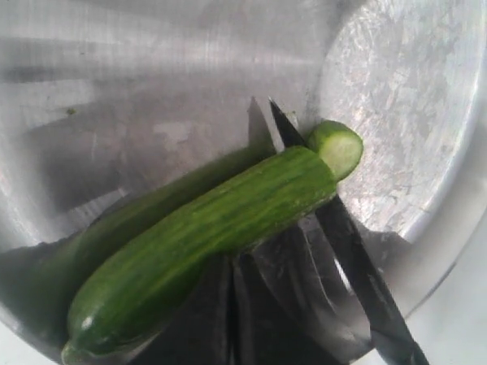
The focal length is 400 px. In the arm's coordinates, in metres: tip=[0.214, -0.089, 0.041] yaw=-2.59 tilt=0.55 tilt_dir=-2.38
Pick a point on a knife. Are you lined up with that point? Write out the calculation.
Knife: pixel (349, 243)
Spot straight below the gripper: (191, 250)
Offset right in the image ~ 0.056 m
Offset up in the image ~ -0.002 m
Image right, in the arm's axes = (cos(yaw), sin(yaw)) = (cos(-2.59), sin(-2.59)) = (-0.852, -0.524)
Image up, in the arm's axes = (-sin(yaw), cos(yaw)) = (0.524, -0.852)
Move = offset right * image right + offset up * image up = 0.056 * (-0.852, -0.524) + (-0.002) * (0.524, -0.852) = (-0.049, -0.028) m
Target = tip + move = (0.214, -0.089) + (-0.049, -0.028) = (0.165, -0.117) m
Distance to move = sqrt((-0.049)**2 + (-0.028)**2) = 0.056 m
Lined up (within 0.02 m)? 0.056 >= 0.02, so no
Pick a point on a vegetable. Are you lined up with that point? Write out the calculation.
Vegetable: pixel (210, 240)
Spot straight below the gripper: (191, 250)
Offset right in the image ~ -0.008 m (as if seen from straight overhead; perspective puts the point's pixel right of the landing spot)
Offset up in the image ~ 0.016 m
Image right, in the arm's axes = (cos(yaw), sin(yaw)) = (cos(-2.59), sin(-2.59)) = (-0.852, -0.524)
Image up, in the arm's axes = (-sin(yaw), cos(yaw)) = (0.524, -0.852)
Move = offset right * image right + offset up * image up = -0.008 * (-0.852, -0.524) + 0.016 * (0.524, -0.852) = (0.015, -0.009) m
Target = tip + move = (0.214, -0.089) + (0.015, -0.009) = (0.229, -0.098) m
Distance to move = sqrt(0.015**2 + (-0.009)**2) = 0.017 m
Lined up (within 0.02 m)? 0.017 < 0.02, so yes
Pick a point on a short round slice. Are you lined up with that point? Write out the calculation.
Short round slice: pixel (336, 146)
Spot straight below the gripper: (191, 250)
Offset right in the image ~ 0.052 m
Offset up in the image ~ 0.035 m
Image right, in the arm's axes = (cos(yaw), sin(yaw)) = (cos(-2.59), sin(-2.59)) = (-0.852, -0.524)
Image up, in the arm's axes = (-sin(yaw), cos(yaw)) = (0.524, -0.852)
Move = offset right * image right + offset up * image up = 0.052 * (-0.852, -0.524) + 0.035 * (0.524, -0.852) = (-0.026, -0.057) m
Target = tip + move = (0.214, -0.089) + (-0.026, -0.057) = (0.188, -0.146) m
Distance to move = sqrt((-0.026)**2 + (-0.057)**2) = 0.063 m
Lined up (within 0.02 m)? 0.063 >= 0.02, so no
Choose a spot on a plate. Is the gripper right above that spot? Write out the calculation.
Plate: pixel (406, 97)
Spot straight below the gripper: (191, 250)
Offset right in the image ~ 0.104 m
Offset up in the image ~ 0.051 m
Image right, in the arm's axes = (cos(yaw), sin(yaw)) = (cos(-2.59), sin(-2.59)) = (-0.852, -0.524)
Image up, in the arm's axes = (-sin(yaw), cos(yaw)) = (0.524, -0.852)
Move = offset right * image right + offset up * image up = 0.104 * (-0.852, -0.524) + 0.051 * (0.524, -0.852) = (-0.062, -0.098) m
Target = tip + move = (0.214, -0.089) + (-0.062, -0.098) = (0.152, -0.187) m
Distance to move = sqrt((-0.062)**2 + (-0.098)**2) = 0.116 m
Lined up (within 0.02 m)? 0.116 >= 0.02, so no
